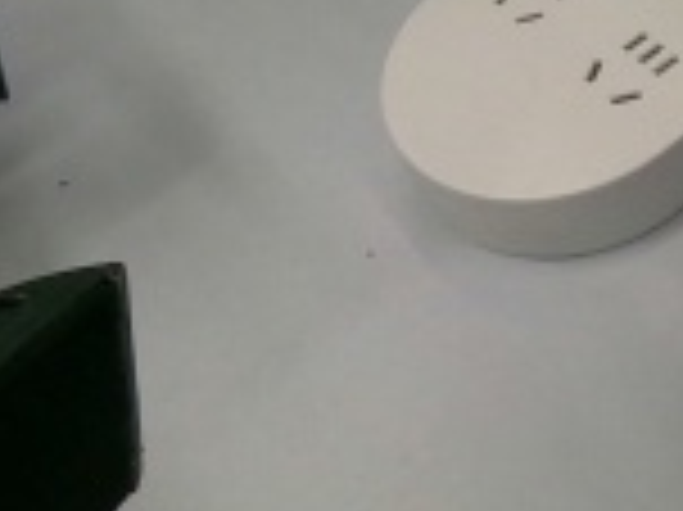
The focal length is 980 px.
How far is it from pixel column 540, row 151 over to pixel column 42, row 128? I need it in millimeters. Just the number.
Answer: 210
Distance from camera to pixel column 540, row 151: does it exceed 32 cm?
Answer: no
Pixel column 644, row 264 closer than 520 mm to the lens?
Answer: yes
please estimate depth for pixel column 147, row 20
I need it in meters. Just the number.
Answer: 0.40
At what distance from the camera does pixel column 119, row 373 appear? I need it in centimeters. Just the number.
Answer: 9
